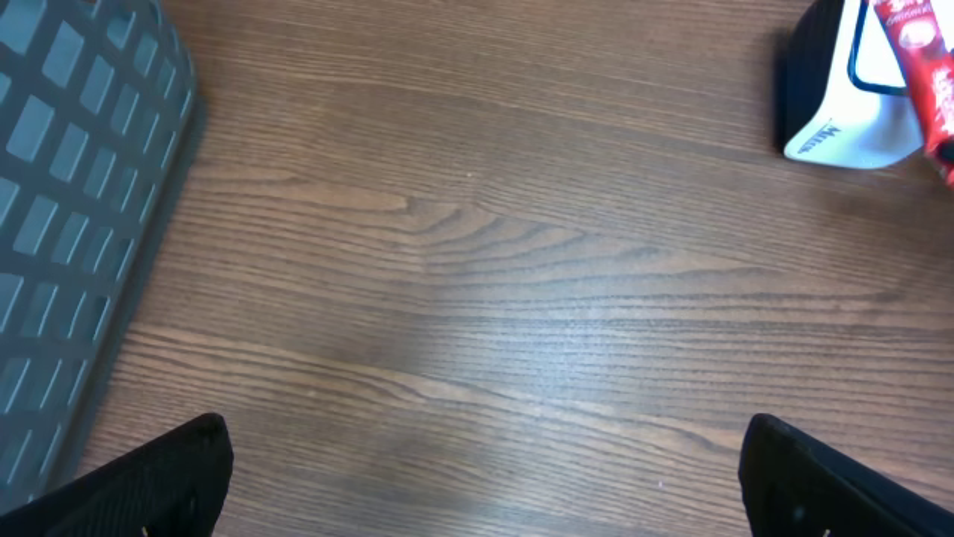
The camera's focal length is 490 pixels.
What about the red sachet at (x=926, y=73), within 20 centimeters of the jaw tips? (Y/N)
N
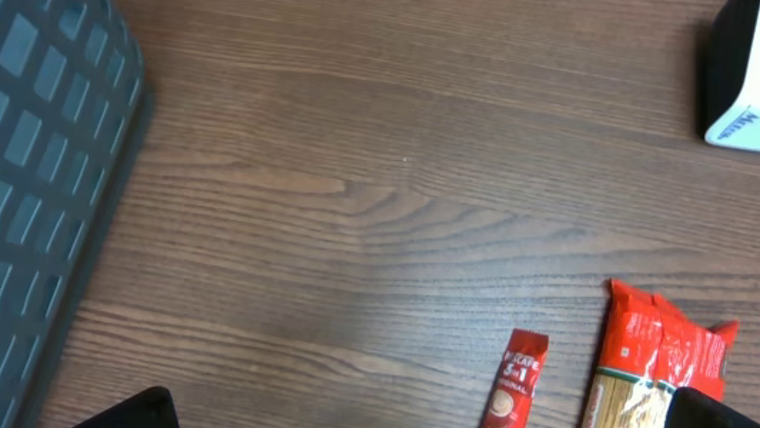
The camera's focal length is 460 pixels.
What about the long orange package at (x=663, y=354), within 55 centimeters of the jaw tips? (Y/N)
Y
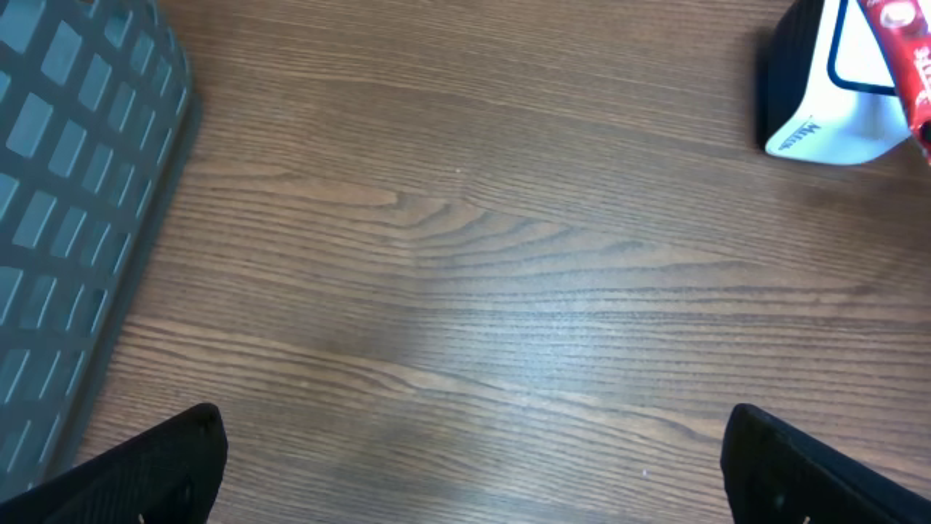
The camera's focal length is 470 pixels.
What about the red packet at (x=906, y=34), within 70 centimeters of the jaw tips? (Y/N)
Y
